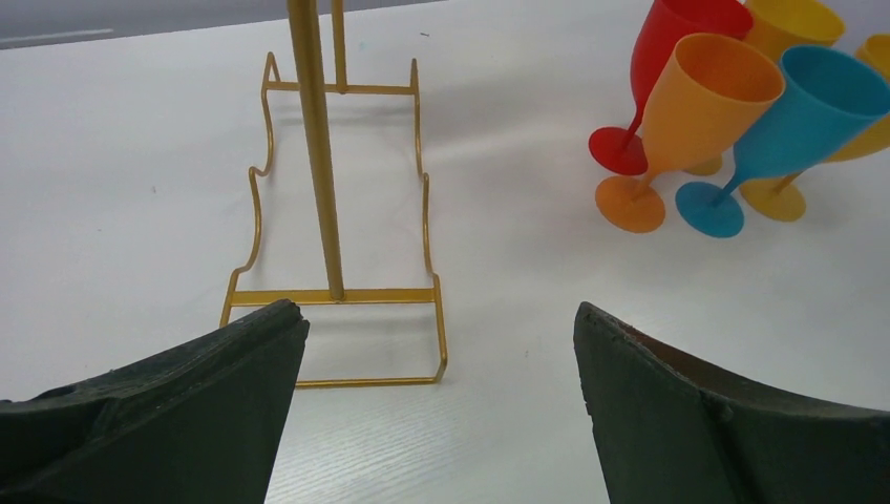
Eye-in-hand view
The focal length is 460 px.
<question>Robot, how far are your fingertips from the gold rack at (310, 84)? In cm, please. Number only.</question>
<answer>10.2</answer>
